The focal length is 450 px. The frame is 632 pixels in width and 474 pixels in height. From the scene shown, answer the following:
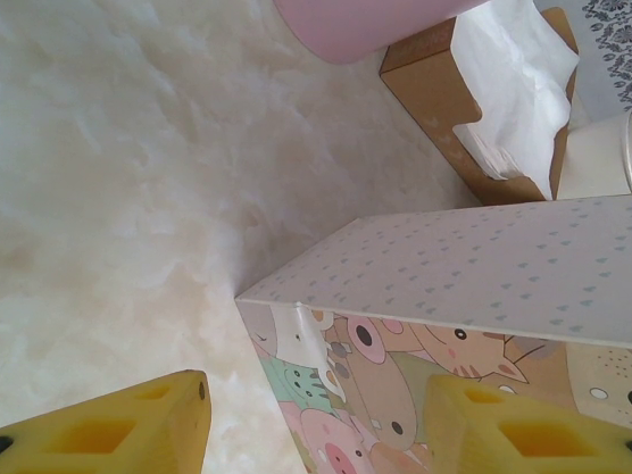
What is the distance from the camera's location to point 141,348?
204 millimetres

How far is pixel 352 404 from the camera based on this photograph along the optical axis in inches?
7.93

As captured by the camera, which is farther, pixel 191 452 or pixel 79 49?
pixel 79 49

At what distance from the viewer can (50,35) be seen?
18.3cm

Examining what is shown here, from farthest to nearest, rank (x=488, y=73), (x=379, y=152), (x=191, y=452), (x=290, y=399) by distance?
(x=488, y=73) → (x=379, y=152) → (x=290, y=399) → (x=191, y=452)

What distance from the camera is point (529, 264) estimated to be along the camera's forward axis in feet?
0.512

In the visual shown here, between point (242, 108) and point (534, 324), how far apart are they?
0.186 metres

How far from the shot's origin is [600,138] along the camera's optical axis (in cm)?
41.3

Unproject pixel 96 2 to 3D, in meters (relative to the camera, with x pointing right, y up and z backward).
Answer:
(-0.098, 0.105, -0.196)

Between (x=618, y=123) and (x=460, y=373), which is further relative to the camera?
(x=618, y=123)

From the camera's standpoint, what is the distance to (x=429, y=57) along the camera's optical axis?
0.986 ft

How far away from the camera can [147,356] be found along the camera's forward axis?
206 mm

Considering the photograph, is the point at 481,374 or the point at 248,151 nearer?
the point at 481,374

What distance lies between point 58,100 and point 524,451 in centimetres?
20.3

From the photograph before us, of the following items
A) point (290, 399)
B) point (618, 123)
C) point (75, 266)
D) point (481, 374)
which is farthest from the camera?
point (618, 123)

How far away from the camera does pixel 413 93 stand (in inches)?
13.11

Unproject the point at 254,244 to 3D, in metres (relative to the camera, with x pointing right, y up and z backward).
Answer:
(-0.034, -0.004, -0.249)

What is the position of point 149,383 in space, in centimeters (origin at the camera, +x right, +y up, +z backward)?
(-3.1, -2.8, -8.4)

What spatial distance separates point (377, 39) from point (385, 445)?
8.90 inches

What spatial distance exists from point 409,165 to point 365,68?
82mm

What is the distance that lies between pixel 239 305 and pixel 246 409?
5.7 cm

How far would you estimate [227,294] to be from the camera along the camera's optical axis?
236mm

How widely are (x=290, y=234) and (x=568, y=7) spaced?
0.555 meters
